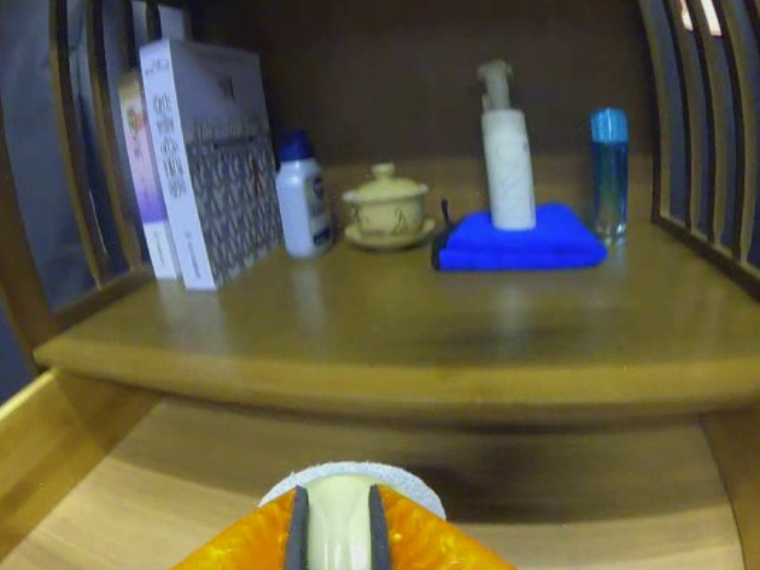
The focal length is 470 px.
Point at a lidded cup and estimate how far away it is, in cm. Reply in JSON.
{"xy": [387, 203], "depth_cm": 39.6}
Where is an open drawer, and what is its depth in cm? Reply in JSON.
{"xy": [80, 476], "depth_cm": 31.4}
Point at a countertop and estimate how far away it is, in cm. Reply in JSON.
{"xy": [433, 336], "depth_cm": 26.3}
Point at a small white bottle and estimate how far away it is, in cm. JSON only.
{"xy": [303, 199], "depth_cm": 41.0}
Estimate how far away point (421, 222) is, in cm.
41.9
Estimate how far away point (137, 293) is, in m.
0.409
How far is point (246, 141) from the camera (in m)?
0.428
